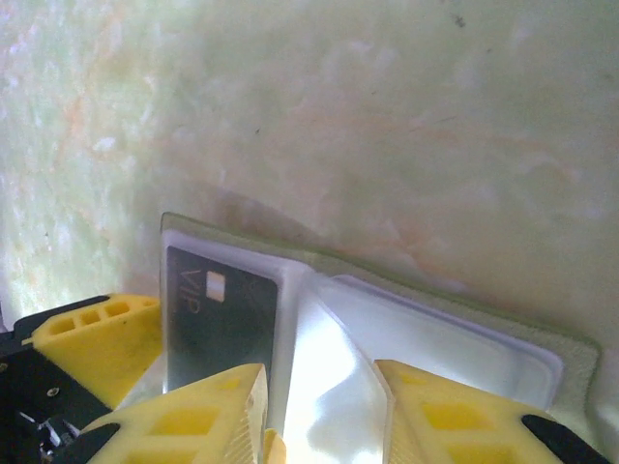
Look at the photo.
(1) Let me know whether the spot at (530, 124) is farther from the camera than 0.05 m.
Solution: yes
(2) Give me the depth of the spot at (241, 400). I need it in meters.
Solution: Its depth is about 0.071 m.
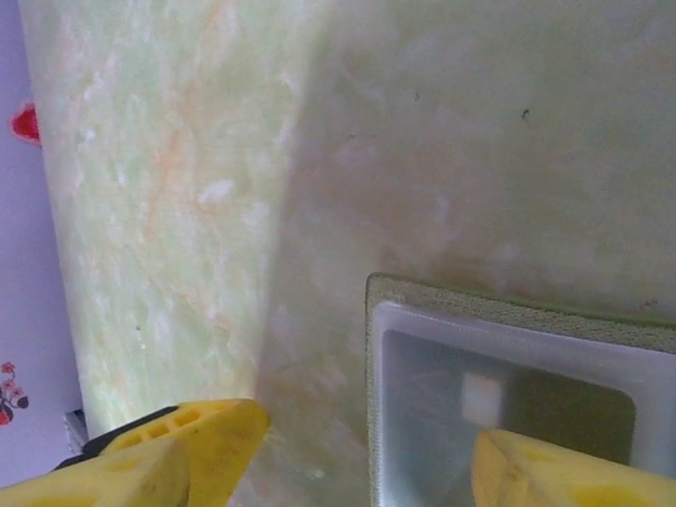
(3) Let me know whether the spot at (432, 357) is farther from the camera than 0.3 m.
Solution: no
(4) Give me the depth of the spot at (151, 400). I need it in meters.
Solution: Its depth is about 0.307 m.
